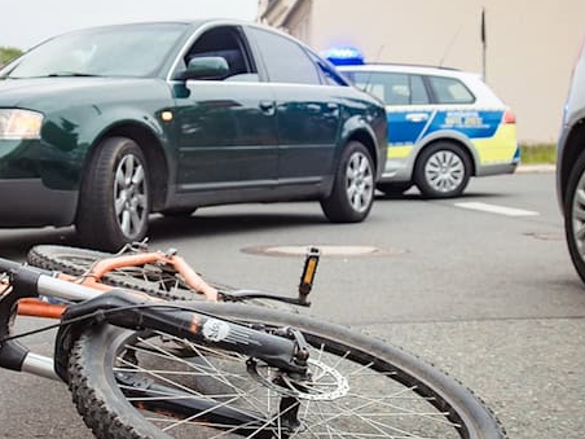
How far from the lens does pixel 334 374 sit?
2545 millimetres

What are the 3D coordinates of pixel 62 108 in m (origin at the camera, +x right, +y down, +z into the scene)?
(-1.42, -0.69, 6.45)

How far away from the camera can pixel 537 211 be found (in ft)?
37.7

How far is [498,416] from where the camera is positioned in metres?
3.26

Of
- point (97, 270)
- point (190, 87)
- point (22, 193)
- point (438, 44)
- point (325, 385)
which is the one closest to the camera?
point (325, 385)

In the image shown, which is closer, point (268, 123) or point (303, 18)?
point (268, 123)

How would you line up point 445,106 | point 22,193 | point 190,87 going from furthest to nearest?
point 445,106, point 190,87, point 22,193

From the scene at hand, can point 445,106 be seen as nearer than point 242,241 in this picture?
No

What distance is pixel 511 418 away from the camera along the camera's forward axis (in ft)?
10.6

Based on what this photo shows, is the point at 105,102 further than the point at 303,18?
No

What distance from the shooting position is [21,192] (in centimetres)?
620

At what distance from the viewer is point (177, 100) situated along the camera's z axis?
24.2ft

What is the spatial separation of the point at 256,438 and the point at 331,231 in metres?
6.58

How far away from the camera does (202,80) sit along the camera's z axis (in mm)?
7683

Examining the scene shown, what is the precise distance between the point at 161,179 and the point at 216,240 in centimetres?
90

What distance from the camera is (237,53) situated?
8.48m

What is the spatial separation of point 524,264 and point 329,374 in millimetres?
4407

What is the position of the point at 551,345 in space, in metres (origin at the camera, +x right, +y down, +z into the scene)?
(1.01, 0.49, 4.23)

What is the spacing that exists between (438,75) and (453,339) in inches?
404

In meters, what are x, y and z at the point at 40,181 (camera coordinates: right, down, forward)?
(-1.51, -0.22, 6.27)

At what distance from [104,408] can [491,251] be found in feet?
18.5

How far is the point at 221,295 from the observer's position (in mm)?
3372

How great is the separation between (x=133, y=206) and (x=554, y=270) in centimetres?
267
